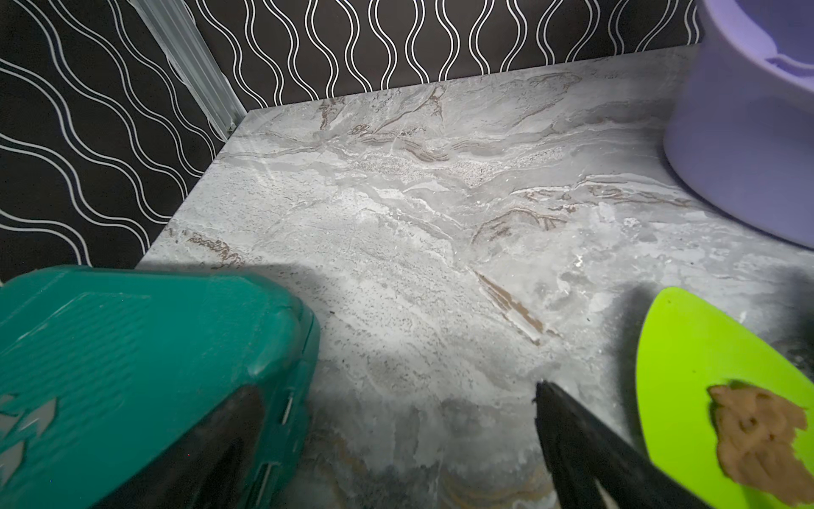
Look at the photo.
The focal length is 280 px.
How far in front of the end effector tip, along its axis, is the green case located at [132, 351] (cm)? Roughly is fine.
3cm
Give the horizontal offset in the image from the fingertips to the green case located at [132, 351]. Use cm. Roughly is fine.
12cm left
